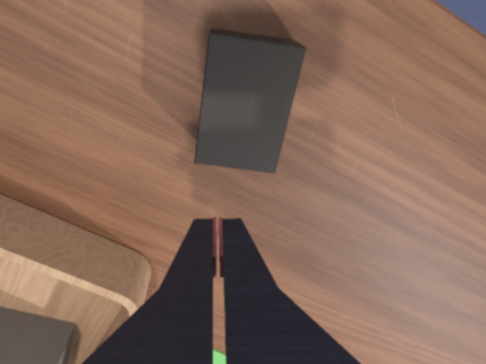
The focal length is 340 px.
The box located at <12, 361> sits 0.24 metres from the gripper's fingertips.
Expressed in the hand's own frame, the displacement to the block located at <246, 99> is 0.01 metres right, 0.01 metres up and 0.09 metres forward.
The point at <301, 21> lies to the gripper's right.
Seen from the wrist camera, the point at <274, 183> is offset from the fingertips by 0.04 metres right.
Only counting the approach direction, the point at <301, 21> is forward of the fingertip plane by 0.12 metres.
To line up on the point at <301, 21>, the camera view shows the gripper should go up.
